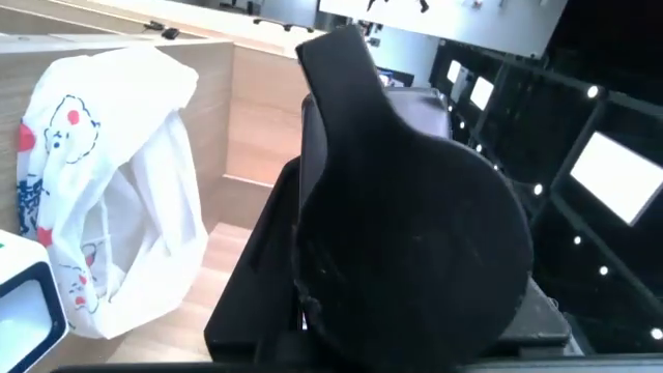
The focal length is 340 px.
From the camera, how far is the point at x=87, y=180 in mm? Format: JSON

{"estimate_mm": 306}

What's nearer the camera in this picture, the point at x=45, y=75 or the point at x=120, y=218? Format: JSON

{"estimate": "point at x=45, y=75"}

What is the depth value of the point at x=149, y=219 in mm? Format: JSON

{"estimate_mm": 504}

Judge whether the point at x=184, y=250 lies more than 400 millimeters away from the camera. Format: JSON

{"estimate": true}

